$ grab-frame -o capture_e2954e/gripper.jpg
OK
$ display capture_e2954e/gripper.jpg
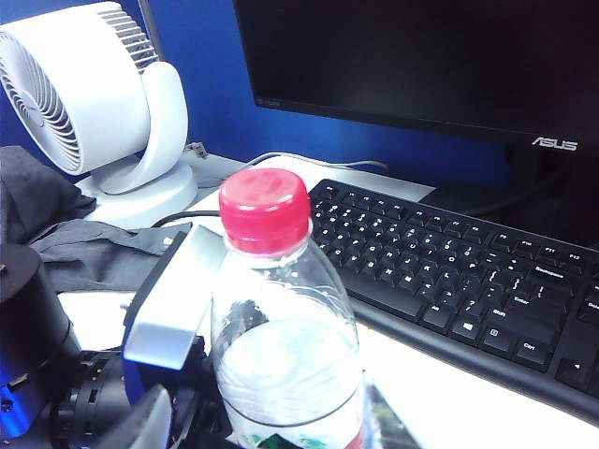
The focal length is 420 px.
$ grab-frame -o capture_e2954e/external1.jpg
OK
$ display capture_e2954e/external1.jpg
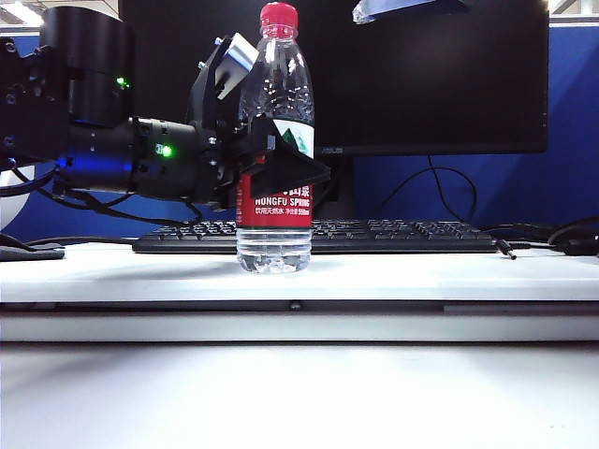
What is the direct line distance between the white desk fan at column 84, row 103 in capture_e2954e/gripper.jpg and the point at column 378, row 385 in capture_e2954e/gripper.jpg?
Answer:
42.7 centimetres
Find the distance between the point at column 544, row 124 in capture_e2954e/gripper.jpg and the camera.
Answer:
31.5 centimetres
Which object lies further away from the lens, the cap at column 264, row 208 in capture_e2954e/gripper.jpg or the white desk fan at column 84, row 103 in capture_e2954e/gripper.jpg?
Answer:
the white desk fan
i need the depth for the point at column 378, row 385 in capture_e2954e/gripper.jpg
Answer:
32.6 centimetres
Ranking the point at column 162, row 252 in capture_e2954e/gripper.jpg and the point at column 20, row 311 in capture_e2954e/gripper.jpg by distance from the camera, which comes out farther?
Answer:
the point at column 162, row 252 in capture_e2954e/gripper.jpg
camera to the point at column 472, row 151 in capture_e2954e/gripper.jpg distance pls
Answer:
49.6 centimetres
